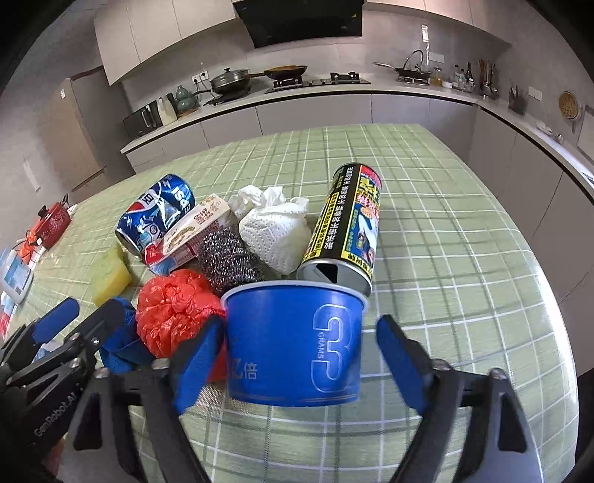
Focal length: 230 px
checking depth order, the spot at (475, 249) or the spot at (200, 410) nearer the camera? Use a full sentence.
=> Checking the spot at (475, 249) against the spot at (200, 410), the one with less depth is the spot at (200, 410).
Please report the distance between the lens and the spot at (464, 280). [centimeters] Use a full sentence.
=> In this image, the depth of the spot at (464, 280) is roughly 15.7 cm.
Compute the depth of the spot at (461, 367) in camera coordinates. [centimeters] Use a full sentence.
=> The range from the camera to the spot at (461, 367) is 11.5 cm.
